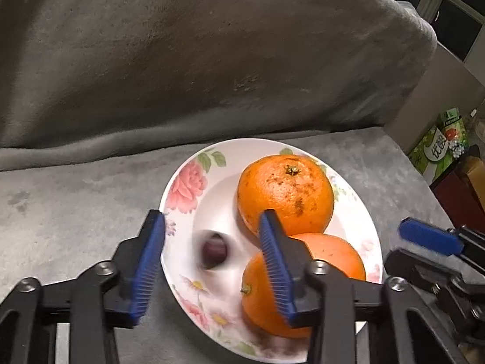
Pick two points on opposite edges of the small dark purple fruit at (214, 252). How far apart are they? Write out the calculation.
Actual span: about 2.0 cm
Opposite edges: (201, 244), (226, 260)
Span in the image = sqrt((226 - 201)^2 + (260 - 244)^2) = 30 px
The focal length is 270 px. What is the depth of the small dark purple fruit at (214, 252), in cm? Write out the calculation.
Distance = focal length * actual span / span in the image = 270 * 2.0 / 30 = 18.0 cm
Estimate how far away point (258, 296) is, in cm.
12.6
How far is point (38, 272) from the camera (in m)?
0.137
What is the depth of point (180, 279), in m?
0.141
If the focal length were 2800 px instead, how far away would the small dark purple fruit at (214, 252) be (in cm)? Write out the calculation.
Distance = focal length * actual span / span in the image = 2800 * 2.0 / 30 = 186.7 cm
